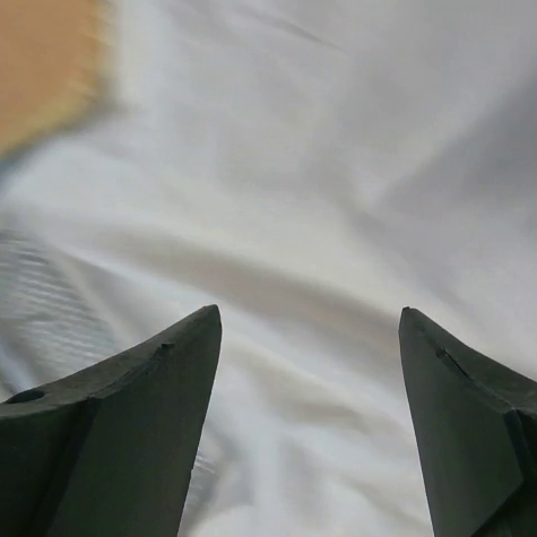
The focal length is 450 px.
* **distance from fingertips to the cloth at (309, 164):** 4 in
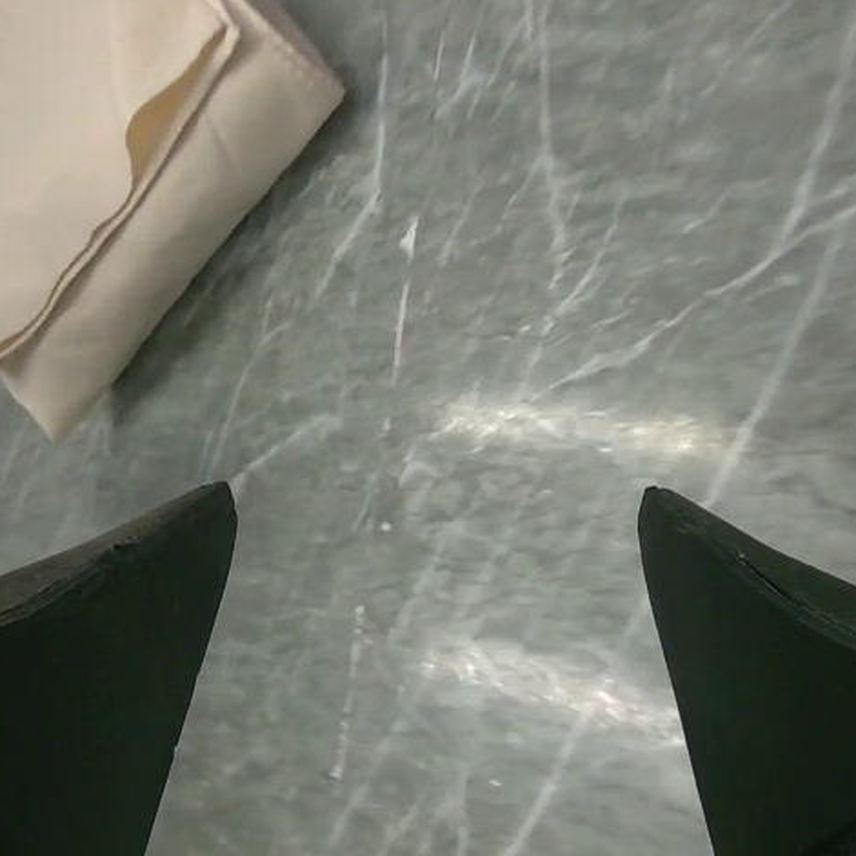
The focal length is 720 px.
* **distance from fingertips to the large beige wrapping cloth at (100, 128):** 16 in
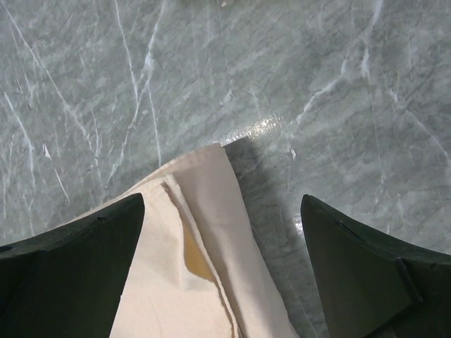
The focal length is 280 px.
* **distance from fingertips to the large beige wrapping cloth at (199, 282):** 4 in
